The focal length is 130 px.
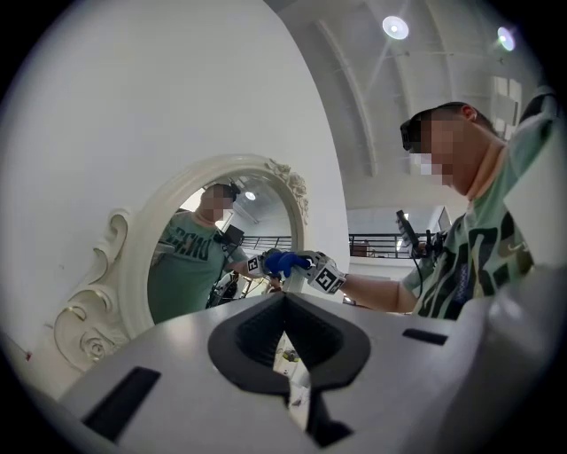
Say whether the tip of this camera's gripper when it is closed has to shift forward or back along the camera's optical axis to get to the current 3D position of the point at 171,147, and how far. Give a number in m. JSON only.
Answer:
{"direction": "forward", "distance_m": 0.082}

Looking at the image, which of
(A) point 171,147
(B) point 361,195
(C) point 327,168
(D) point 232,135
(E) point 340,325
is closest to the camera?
(E) point 340,325

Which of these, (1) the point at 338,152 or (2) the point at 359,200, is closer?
(1) the point at 338,152

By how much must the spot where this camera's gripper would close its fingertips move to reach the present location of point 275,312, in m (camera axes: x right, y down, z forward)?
(-0.014, 0.013, -0.017)

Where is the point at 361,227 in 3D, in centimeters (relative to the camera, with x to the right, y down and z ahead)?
(340.6, 4.4, 539.7)

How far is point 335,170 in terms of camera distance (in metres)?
1.268

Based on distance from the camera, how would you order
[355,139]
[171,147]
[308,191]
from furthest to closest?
[355,139] → [308,191] → [171,147]

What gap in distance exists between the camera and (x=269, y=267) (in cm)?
47.2

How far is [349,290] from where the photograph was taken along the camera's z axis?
0.408m

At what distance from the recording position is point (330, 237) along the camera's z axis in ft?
3.119

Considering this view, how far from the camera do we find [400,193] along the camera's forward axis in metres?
4.102

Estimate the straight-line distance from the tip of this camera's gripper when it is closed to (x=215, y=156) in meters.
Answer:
0.308

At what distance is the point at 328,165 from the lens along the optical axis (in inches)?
41.24

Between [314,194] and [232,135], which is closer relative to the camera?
[232,135]

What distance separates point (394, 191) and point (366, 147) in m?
1.980

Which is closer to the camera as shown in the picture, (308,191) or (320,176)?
(308,191)

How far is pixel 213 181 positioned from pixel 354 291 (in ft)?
1.724

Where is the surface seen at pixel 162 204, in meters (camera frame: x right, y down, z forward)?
(-0.201, -0.036, 0.174)

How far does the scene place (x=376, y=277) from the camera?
126.52 inches

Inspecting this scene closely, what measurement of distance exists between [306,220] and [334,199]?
0.730 m

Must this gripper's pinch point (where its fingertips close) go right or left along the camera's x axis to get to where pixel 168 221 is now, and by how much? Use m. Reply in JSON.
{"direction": "left", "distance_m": 0.204}

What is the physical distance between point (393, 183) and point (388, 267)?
3.167 metres

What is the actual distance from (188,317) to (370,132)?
5.646m

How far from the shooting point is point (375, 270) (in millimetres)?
3353

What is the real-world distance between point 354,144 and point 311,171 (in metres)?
4.802

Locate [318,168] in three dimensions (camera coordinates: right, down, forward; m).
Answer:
(0.226, -0.387, 0.829)

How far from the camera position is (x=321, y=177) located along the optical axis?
0.865m
